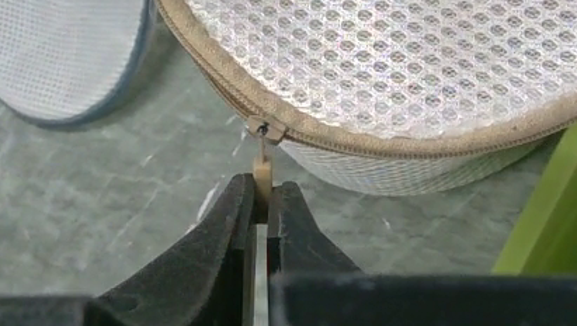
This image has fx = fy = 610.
(1) Along the viewing direction, how far away is the surface at 398,246 in mm?
Solution: 301 millimeters.
(2) What's the depth to the surface at 542,160 in mm?
Solution: Estimated at 285 millimeters.
(3) how far away is the surface at 41,17 from the camera in this shot
[mm]
Solution: The surface at 41,17 sits about 404 millimeters away.
(4) Now determine: the surface at 361,232 or the surface at 273,79, which is farther from the camera?
Solution: My answer is the surface at 361,232.
(5) For this image, determine the depth of the surface at 382,99. [mm]
Solution: Its depth is about 139 millimeters.
(6) how about the surface at 497,236, is it farther than 600 millimeters from the camera
Yes or no?
Solution: No
